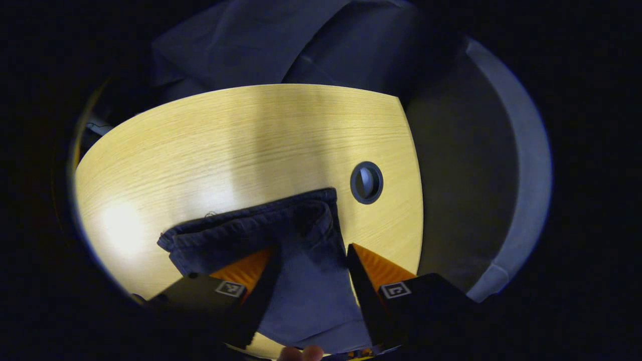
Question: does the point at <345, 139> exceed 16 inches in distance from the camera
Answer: no

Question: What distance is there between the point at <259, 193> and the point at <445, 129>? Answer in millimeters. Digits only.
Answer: 300

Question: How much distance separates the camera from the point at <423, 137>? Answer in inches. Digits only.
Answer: 9.6

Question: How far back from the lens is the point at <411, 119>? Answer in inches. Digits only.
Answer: 10.0

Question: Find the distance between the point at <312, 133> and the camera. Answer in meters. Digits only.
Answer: 0.170

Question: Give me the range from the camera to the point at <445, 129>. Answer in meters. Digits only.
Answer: 0.197

